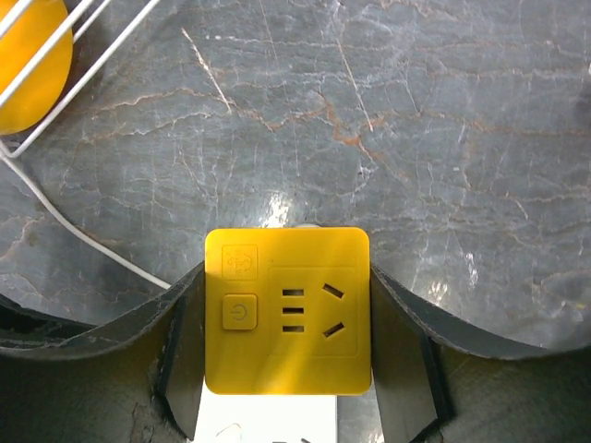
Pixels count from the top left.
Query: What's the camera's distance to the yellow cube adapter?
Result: Around 12.5 cm.
